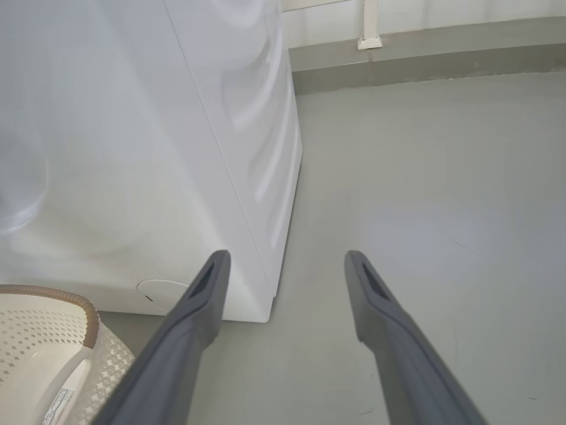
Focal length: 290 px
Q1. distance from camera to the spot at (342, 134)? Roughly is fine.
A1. 67 cm

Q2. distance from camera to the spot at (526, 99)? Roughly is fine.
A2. 63 cm

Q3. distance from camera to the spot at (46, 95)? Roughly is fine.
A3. 17 cm

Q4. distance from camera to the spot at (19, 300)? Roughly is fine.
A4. 37 cm

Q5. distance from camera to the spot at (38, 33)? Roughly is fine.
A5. 14 cm

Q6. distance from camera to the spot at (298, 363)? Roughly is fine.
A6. 36 cm

